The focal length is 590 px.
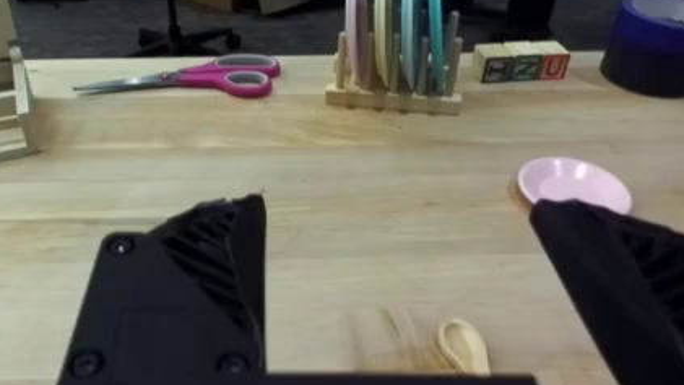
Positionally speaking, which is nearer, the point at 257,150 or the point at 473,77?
the point at 257,150

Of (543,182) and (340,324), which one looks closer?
(340,324)

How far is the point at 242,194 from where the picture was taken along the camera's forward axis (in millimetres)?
460

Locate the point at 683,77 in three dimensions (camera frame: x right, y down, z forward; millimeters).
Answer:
(323, -111, 609)

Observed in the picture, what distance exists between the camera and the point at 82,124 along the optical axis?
1.714 feet

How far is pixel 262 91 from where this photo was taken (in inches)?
22.67

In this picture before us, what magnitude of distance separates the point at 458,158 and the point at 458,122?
0.06m

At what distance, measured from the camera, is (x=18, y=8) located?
9.230 feet

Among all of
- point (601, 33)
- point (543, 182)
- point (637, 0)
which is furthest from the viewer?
point (601, 33)

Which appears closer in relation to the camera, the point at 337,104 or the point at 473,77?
the point at 337,104

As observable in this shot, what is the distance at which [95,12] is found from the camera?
9.319ft

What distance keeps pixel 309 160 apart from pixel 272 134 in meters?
0.05

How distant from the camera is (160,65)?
24.40 inches

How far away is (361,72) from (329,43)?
224.6cm

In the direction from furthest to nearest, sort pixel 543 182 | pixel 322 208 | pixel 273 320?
1. pixel 543 182
2. pixel 322 208
3. pixel 273 320

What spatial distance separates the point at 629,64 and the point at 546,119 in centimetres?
11.7

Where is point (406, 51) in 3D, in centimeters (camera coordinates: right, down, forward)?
(5.5, -12.2, 51.9)

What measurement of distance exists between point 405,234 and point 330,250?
2.28 inches

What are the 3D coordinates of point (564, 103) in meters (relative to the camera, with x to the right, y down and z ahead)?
(0.214, -0.087, 0.604)

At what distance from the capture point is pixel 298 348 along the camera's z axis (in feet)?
1.16

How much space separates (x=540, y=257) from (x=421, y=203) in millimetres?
90

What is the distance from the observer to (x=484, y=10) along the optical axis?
2.89m

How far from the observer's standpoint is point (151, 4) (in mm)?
2952
